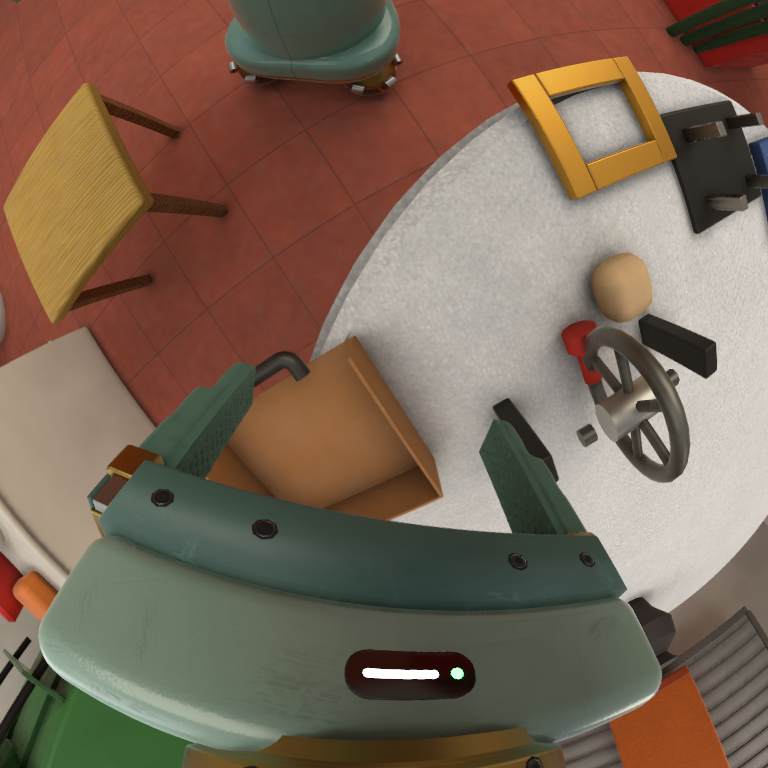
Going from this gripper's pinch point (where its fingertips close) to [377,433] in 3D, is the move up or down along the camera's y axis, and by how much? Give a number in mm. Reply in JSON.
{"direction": "down", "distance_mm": 35}

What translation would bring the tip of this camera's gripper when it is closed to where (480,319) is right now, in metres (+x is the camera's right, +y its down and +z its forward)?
(0.089, -0.070, 0.135)

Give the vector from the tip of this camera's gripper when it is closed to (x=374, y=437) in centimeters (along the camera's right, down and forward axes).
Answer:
(-0.5, 3.9, 17.2)

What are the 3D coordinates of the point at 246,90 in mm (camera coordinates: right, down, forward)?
(-442, -944, 738)

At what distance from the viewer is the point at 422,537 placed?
62 mm

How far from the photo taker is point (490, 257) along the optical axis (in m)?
0.27

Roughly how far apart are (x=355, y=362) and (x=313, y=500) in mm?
196

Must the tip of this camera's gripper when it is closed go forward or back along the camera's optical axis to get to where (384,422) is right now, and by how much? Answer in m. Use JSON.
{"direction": "forward", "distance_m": 0.165}

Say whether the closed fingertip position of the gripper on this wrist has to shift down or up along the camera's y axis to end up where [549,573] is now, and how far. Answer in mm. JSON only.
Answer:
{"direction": "down", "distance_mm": 27}

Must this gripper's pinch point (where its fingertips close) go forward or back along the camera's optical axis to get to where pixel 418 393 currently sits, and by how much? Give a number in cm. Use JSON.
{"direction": "forward", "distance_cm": 16.3}

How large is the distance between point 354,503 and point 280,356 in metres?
0.18

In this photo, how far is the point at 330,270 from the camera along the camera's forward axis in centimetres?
100.0

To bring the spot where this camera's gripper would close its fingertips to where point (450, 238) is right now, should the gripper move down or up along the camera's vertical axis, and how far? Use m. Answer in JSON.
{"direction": "up", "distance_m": 0.133}

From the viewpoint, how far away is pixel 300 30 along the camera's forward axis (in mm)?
408

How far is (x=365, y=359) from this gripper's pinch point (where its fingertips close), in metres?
0.12

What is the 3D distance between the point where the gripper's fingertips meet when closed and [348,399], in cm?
15.8

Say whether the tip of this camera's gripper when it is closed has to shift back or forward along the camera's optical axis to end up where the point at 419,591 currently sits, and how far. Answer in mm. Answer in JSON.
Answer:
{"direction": "back", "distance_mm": 102}

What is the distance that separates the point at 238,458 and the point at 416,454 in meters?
0.19

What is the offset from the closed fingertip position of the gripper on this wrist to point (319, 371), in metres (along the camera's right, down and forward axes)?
(-0.053, -0.024, 0.144)

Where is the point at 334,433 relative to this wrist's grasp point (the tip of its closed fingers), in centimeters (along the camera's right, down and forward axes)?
(-4.3, 3.5, 17.0)
